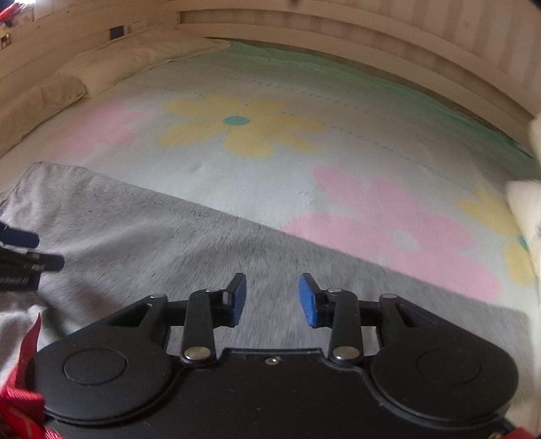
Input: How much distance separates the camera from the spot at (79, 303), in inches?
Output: Close to 6.5 in.
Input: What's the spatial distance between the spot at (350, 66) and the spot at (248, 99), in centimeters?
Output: Estimated: 57.8 cm.
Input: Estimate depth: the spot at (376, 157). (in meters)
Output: Somewhere near 0.381 m.
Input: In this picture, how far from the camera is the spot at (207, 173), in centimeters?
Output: I'd say 30.7 cm.
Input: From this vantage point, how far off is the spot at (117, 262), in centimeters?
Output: Roughly 20.2 cm from the viewpoint.
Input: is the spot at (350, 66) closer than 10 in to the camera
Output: no
